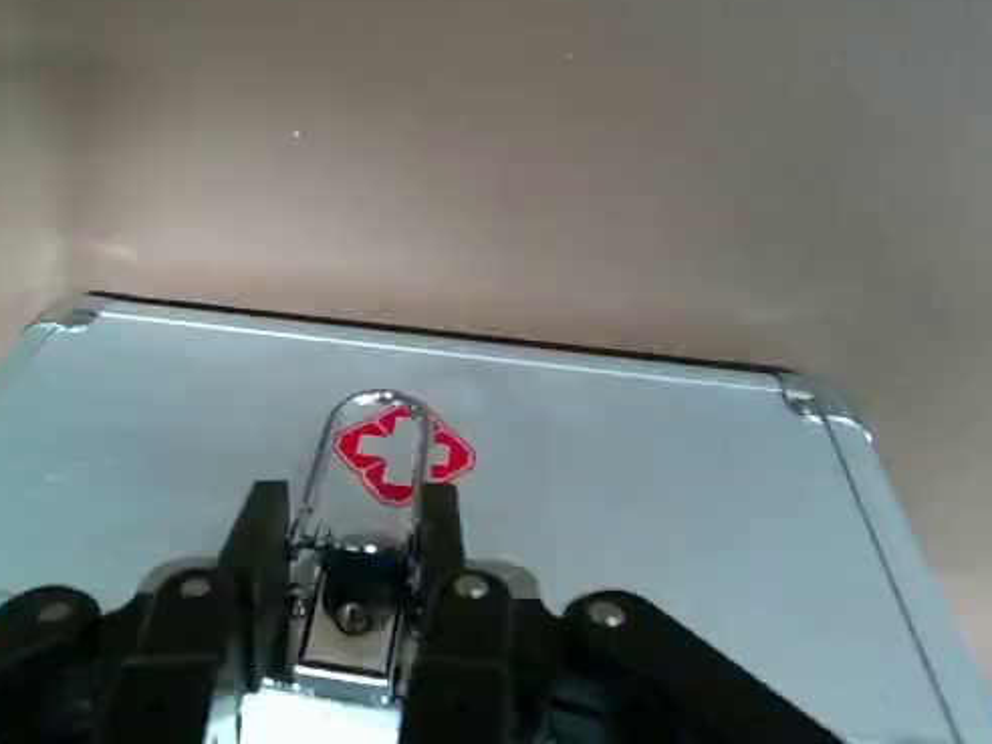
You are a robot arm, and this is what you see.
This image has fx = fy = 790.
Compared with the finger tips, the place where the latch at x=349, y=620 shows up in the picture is lower.
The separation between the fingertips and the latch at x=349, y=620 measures 0.8in.
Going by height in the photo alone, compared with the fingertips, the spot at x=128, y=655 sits lower.
